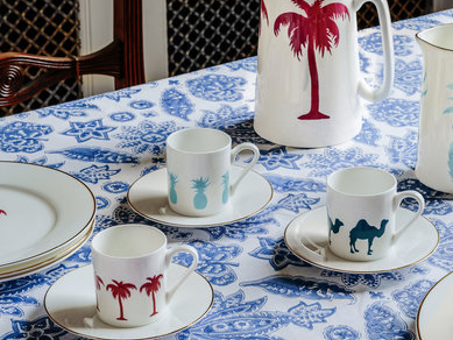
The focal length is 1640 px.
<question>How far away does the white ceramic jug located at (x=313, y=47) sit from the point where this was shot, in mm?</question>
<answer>1407</answer>
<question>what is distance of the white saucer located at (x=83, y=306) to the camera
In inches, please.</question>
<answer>46.1</answer>
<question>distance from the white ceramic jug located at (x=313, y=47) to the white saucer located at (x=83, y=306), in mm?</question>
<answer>357</answer>
